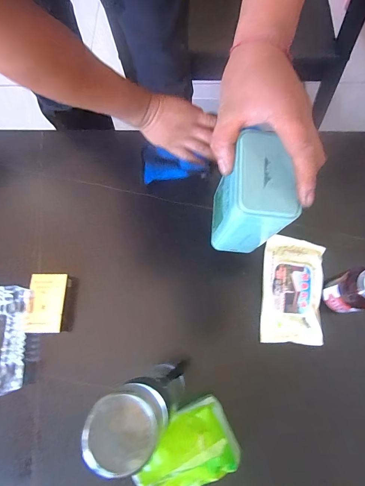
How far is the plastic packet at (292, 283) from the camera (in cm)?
43.4
